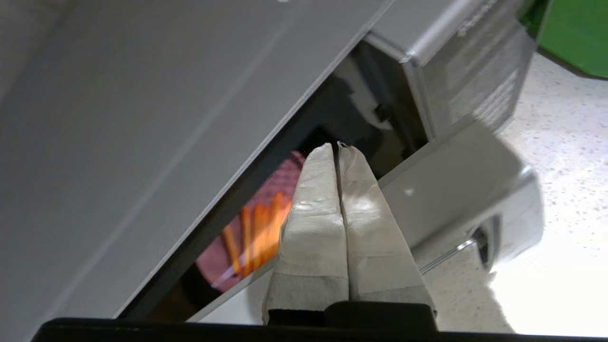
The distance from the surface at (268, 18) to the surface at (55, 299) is 22 centimetres.
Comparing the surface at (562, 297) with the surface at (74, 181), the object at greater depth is the surface at (562, 297).
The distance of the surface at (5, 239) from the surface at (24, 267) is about 5 centimetres.
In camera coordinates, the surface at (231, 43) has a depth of 18 centimetres.
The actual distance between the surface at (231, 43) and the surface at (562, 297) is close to 39 centimetres.
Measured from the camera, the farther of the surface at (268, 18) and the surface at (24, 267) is the surface at (24, 267).
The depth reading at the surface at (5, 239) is 25 centimetres.
